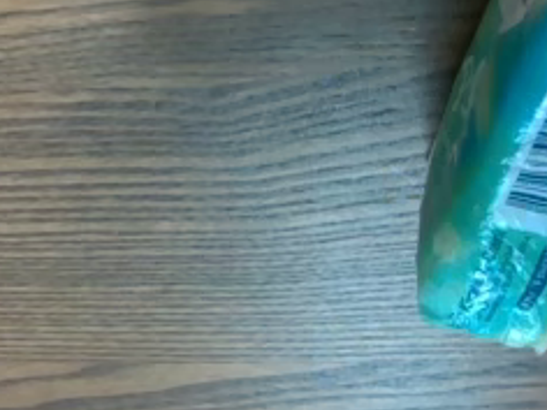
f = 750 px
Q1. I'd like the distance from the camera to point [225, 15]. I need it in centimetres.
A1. The depth is 16.6 centimetres.

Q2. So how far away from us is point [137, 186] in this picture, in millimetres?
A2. Somewhere near 198 millimetres.

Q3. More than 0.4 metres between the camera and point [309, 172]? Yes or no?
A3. no

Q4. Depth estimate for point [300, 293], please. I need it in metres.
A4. Depth: 0.209 metres.

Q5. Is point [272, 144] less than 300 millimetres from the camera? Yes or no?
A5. yes

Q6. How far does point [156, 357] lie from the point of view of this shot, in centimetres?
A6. Point [156, 357] sits about 23.4 centimetres away.

